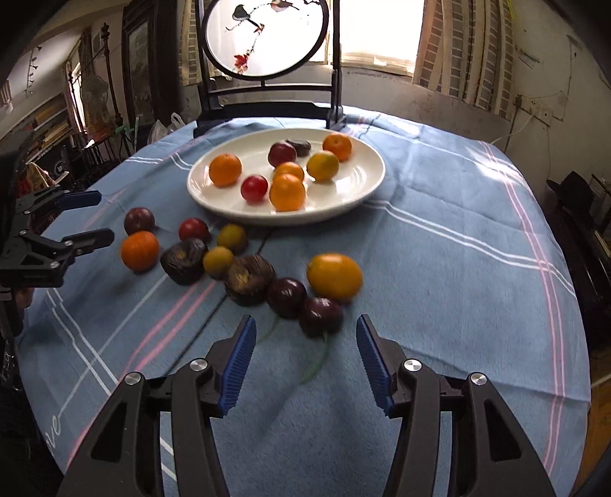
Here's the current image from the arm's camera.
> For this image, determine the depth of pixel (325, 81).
Approximately 91.3 centimetres.
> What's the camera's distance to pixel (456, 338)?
Approximately 14.9 centimetres.
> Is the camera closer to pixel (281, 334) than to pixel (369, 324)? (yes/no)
No.
